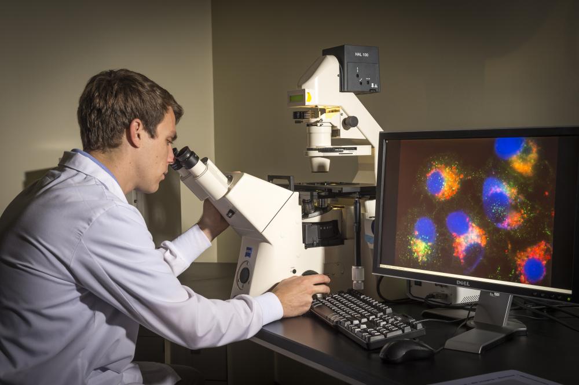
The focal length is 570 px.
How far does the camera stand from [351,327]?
1288 mm

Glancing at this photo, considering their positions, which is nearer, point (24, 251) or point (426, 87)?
point (24, 251)

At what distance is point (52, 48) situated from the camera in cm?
271

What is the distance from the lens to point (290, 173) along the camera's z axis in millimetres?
2848

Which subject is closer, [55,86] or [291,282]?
[291,282]

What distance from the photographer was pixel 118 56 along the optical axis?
289 centimetres

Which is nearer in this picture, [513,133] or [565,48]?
[513,133]

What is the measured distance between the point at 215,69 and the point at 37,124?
39.7 inches

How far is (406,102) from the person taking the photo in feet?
7.63

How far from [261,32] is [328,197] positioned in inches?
59.3

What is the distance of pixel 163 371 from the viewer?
59.9 inches

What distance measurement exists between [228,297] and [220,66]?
70.2 inches

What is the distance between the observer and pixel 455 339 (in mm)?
1252

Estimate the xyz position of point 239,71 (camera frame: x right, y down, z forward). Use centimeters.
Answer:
(-27, -66, 308)

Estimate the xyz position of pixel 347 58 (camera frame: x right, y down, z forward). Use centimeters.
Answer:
(18, -42, 178)

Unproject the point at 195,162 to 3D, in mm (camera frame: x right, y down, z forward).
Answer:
(-247, -79, 1498)

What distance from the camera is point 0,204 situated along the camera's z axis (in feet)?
8.68

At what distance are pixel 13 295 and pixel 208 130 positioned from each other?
84.7 inches

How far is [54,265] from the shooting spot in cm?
116

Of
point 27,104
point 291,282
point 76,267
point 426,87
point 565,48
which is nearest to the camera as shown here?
point 76,267

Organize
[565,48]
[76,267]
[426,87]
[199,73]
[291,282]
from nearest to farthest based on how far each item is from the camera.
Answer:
[76,267]
[291,282]
[565,48]
[426,87]
[199,73]

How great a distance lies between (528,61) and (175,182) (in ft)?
5.41

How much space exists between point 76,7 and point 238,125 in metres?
0.99
